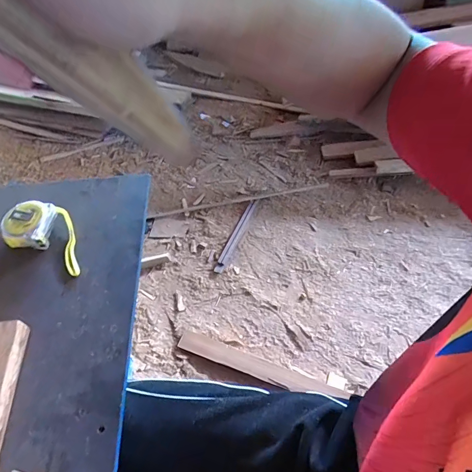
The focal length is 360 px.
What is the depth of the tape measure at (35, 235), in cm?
50.5
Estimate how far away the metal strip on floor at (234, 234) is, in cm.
145.5
